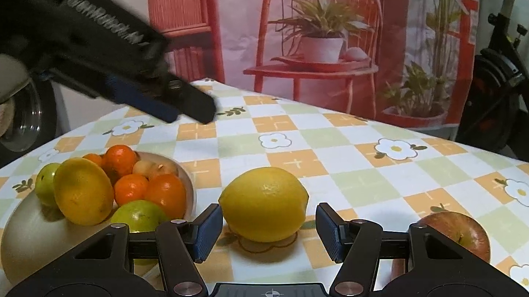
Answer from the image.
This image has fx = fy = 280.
Query: If this photo were rotated 360 degrees, which side would the round red apple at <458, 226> be on, right or left?
Result: Right.
Query: Compared with the right side of the image, does the left side show less or more of the round red apple?
Result: Less.
Query: If the camera panned left, would the beige bowl at <54, 236>'s distance from the centre of the view grow?
Result: No.
